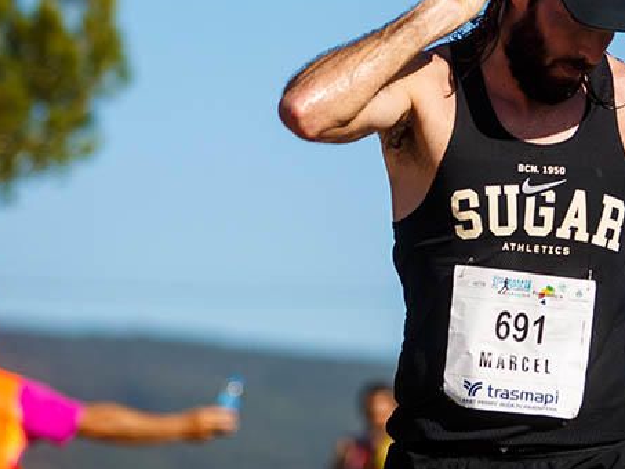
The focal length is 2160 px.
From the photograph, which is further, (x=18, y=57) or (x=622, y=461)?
(x=18, y=57)

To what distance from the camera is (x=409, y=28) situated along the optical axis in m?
5.26

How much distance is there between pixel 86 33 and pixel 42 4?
1.67 feet

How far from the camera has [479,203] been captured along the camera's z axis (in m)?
5.39

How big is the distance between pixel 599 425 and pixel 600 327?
0.82 feet

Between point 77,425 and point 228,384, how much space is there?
127cm

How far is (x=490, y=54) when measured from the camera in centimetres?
563

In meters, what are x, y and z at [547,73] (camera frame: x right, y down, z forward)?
(0.59, -0.41, 5.42)

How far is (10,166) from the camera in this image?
18.1 m

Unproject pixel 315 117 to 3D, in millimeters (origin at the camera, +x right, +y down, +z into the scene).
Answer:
(7, -278, 5166)

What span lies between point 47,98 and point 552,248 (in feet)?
44.0

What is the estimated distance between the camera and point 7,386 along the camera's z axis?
8.32 meters

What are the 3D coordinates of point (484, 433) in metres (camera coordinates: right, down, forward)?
(0.43, 0.50, 5.39)

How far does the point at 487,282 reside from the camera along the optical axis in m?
5.40

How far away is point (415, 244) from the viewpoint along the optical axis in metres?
5.50

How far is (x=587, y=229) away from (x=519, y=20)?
56 centimetres

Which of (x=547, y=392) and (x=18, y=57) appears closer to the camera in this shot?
(x=547, y=392)

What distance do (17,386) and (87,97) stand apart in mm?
10465

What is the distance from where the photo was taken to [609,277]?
549cm

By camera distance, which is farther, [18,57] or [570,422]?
[18,57]

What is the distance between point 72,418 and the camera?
27.2ft
